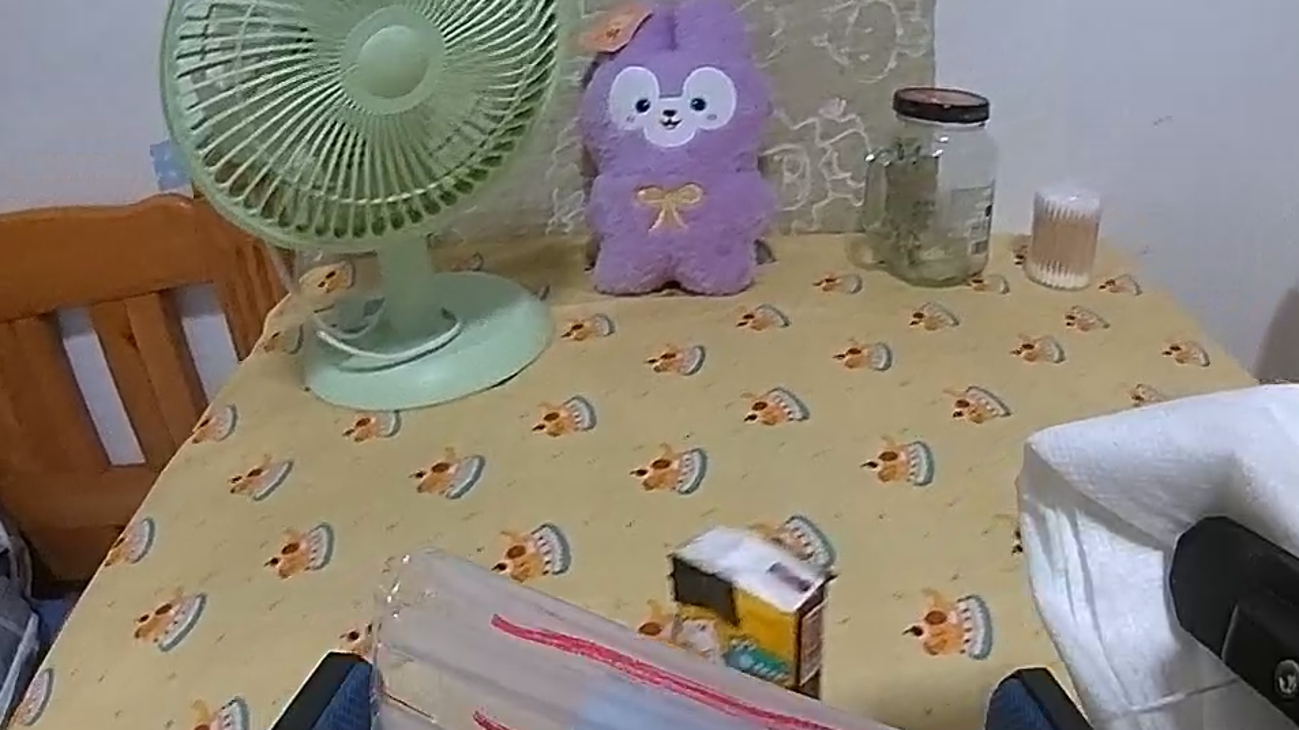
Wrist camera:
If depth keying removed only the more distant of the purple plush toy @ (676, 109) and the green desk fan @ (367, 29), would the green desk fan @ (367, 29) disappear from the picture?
no
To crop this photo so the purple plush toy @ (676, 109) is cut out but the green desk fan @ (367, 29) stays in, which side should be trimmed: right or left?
right
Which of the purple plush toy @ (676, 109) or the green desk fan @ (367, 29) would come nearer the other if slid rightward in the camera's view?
the green desk fan
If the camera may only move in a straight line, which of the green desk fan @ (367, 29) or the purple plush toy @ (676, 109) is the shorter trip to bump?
the green desk fan
